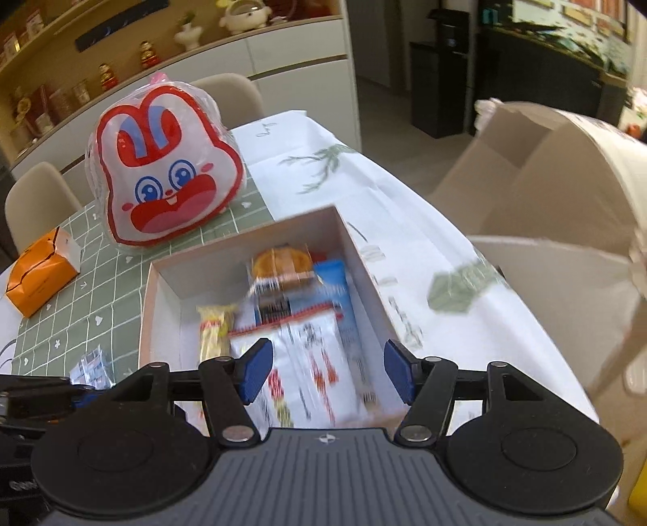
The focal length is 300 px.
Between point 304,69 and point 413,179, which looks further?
point 413,179

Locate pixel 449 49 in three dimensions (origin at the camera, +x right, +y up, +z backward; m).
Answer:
(0.815, 1.484, -1.470)

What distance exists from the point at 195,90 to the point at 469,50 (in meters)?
2.046

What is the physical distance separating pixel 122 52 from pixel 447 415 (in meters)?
1.638

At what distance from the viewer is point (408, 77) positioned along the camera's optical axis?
2407mm

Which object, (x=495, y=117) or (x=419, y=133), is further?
(x=419, y=133)

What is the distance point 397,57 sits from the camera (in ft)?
7.649

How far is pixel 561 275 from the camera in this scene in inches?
10.03

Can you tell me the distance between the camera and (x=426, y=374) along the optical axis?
0.093 m

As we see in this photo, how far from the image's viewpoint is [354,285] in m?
0.274

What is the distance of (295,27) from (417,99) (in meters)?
1.278

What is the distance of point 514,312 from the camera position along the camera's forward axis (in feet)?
0.788

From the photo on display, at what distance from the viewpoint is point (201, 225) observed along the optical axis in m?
0.392

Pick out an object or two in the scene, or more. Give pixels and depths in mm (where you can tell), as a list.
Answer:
- orange carton (41, 271)
- yellow bar (212, 332): 259 mm
- open pink box (227, 247): 279 mm
- small blue-and-silver packet (91, 366): 255 mm
- wrapped bun (283, 263): 253 mm
- blue packet (338, 283): 262 mm

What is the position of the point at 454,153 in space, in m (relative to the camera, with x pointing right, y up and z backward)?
(0.870, 0.810, -1.813)

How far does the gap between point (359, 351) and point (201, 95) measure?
34.8 centimetres

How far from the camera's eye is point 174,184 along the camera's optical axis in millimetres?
330

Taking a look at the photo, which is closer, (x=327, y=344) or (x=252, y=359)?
(x=252, y=359)
